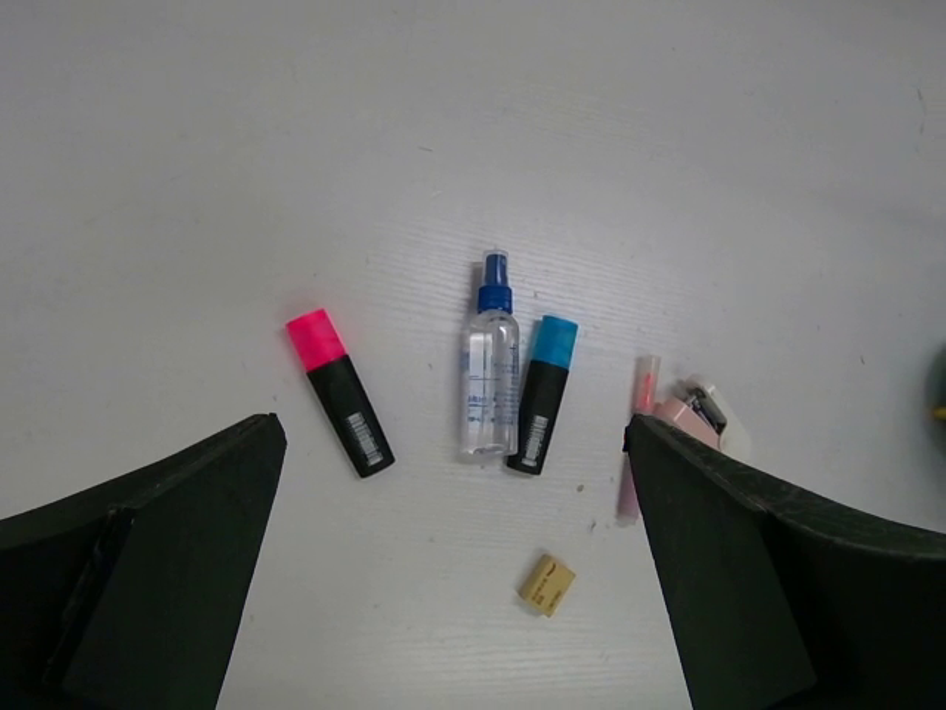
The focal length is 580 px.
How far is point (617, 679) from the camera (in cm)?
38.8
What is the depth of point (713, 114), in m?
0.46
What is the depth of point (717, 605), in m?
0.10
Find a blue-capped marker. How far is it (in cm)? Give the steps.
Location: (547, 377)
Edges: (523, 470), (561, 318)
Size in pixels = sqrt((561 - 523)^2 + (470 - 318)^2) = 157 px
Real size: about 10.4 cm
Depth = focal length * real size / size in pixels = 580 * 10.4 / 157 = 38.4 cm
